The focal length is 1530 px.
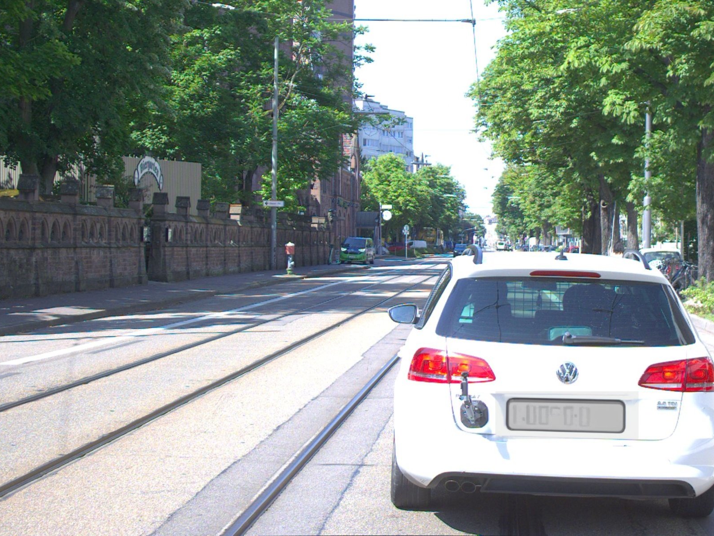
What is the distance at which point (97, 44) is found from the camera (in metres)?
44.6

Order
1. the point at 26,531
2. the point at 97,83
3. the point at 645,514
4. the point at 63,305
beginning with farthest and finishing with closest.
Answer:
the point at 97,83 → the point at 63,305 → the point at 26,531 → the point at 645,514

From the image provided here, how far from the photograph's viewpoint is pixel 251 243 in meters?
63.8

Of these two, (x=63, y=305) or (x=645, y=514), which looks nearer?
(x=645, y=514)

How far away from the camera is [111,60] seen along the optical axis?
46.3 m

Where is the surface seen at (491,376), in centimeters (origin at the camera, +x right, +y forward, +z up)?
(63, 710, -50)

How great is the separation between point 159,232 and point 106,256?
5.63 metres

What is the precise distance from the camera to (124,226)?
143 ft

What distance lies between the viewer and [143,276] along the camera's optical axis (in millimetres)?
45389

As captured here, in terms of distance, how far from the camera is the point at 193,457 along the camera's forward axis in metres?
10.7

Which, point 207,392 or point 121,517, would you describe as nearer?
point 121,517

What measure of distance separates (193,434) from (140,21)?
34196 millimetres

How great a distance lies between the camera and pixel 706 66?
1107 inches

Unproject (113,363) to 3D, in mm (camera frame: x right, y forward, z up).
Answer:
(-2978, 18764, -1160)

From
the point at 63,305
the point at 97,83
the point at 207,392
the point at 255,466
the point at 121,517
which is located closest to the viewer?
the point at 121,517

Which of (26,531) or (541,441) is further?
(26,531)

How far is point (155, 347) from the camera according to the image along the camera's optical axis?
21.5m

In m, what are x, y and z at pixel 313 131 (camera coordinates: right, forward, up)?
(-2.22, 77.06, 6.83)

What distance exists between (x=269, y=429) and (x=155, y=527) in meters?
4.10

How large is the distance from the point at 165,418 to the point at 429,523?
5.46 meters

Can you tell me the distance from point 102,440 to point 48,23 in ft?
119

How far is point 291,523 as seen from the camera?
8.28 meters

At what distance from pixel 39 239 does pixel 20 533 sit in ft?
95.0
